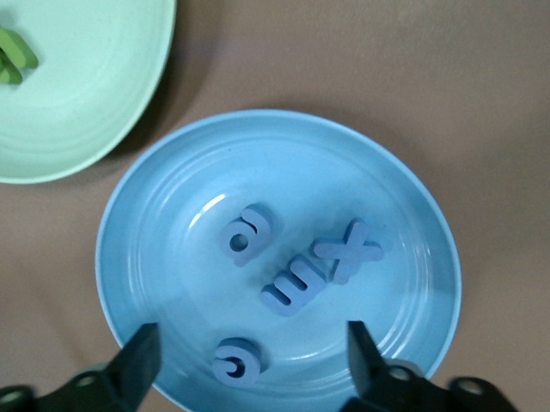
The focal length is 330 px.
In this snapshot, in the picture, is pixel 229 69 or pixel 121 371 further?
pixel 229 69

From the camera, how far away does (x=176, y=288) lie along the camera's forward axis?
0.667ft

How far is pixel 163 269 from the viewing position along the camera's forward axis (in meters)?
0.200

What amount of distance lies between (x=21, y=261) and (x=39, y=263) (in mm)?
14

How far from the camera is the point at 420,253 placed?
0.553ft

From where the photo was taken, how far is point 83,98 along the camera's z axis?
0.602ft

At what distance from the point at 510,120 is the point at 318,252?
0.116 m

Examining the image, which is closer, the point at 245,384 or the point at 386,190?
the point at 386,190

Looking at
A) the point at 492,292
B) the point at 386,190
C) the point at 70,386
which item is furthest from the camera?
the point at 492,292

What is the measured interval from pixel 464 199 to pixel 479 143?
30mm

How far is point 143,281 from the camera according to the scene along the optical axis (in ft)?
0.656

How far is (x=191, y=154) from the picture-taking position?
173mm

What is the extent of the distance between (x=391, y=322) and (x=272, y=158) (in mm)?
113

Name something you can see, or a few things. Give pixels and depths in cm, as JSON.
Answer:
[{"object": "blue plate", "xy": [412, 207], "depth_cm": 16.1}]

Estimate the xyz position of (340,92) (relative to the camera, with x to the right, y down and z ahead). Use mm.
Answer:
(33, -59, 171)

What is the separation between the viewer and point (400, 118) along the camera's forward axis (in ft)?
0.558

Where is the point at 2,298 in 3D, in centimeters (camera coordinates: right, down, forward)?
(-20.0, 6.6, 24.0)

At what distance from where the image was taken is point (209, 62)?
17.6 cm
